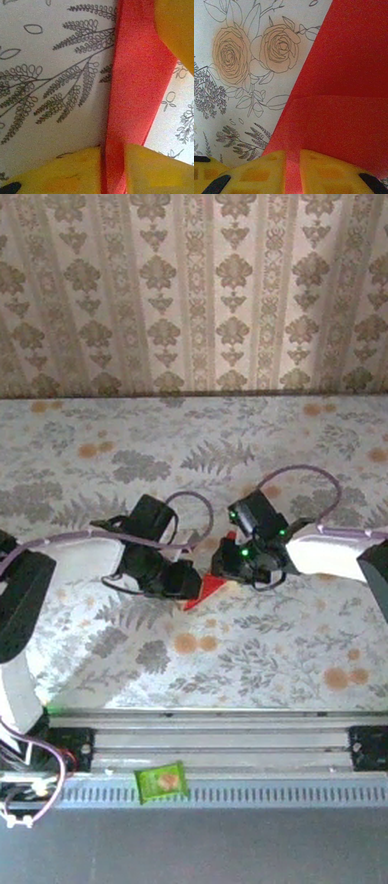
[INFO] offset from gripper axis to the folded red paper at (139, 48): right 1 centimeter / up 4 centimeters
